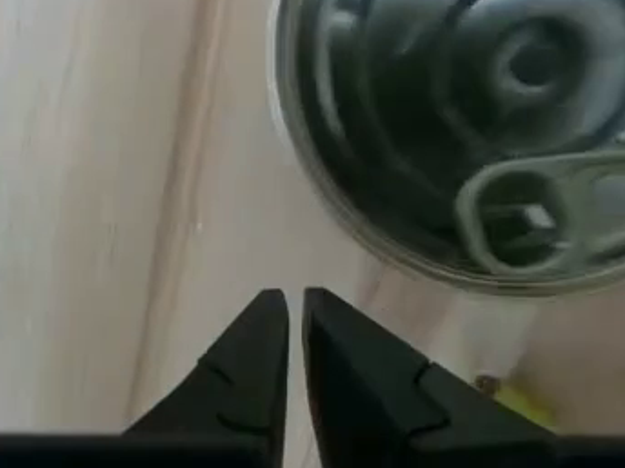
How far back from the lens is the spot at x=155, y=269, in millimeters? 164 mm
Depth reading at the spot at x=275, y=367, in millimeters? 74 mm
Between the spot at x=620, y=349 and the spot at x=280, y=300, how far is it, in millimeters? 99 mm
